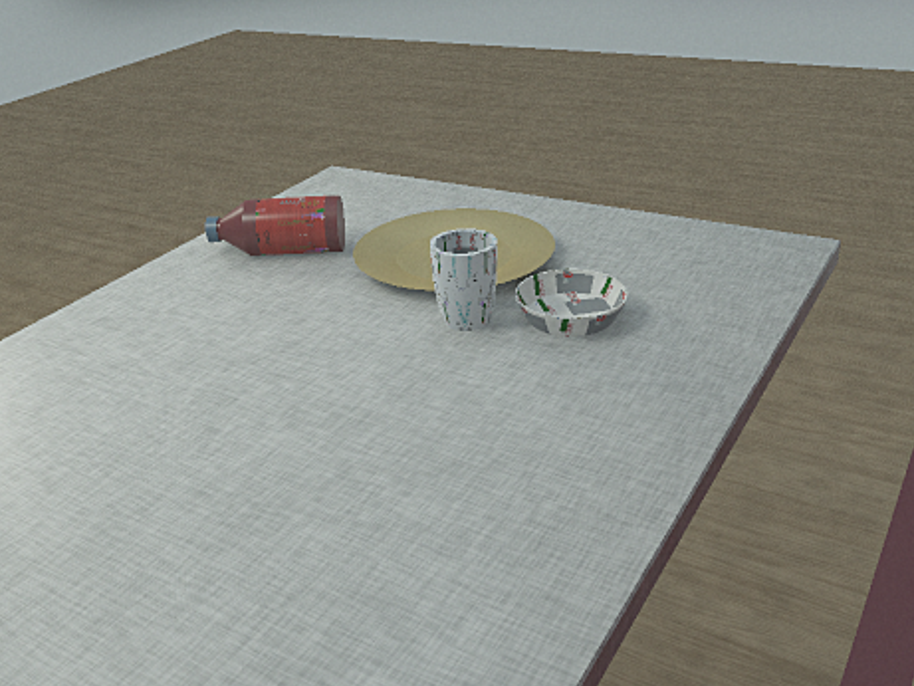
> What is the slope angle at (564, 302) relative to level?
1 deg
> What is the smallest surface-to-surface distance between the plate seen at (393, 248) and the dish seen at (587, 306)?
2.5 cm
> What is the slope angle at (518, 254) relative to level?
15 deg
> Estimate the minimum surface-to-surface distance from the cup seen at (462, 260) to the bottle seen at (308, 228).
18.6 cm
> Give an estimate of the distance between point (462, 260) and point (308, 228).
26.7 cm
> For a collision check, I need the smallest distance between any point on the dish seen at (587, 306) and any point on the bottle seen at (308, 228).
24.2 cm
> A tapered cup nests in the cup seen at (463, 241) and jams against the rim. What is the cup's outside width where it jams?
5.5 cm
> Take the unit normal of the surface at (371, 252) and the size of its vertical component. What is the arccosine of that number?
11 deg
